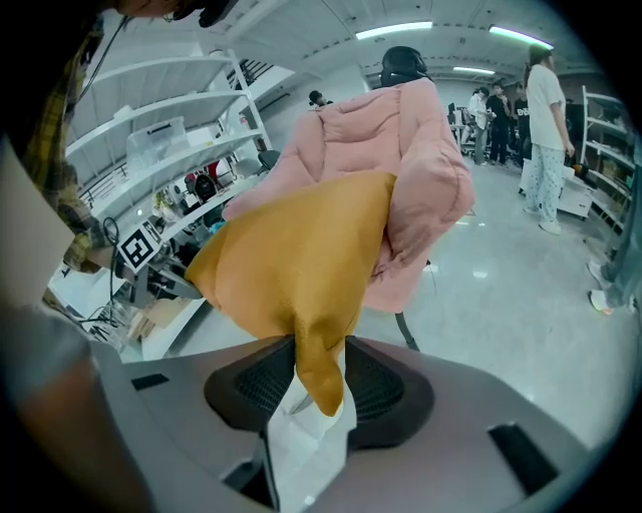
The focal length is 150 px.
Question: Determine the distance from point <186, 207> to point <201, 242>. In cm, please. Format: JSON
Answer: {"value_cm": 231.5}

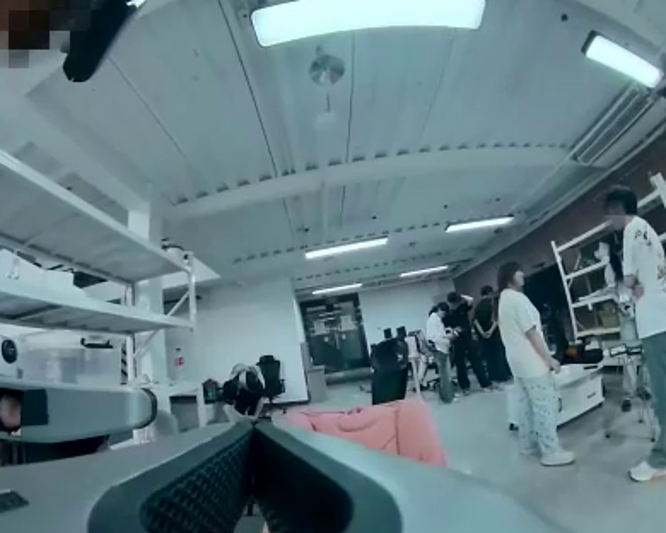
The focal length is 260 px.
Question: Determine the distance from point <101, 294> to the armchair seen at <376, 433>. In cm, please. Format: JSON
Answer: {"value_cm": 560.0}

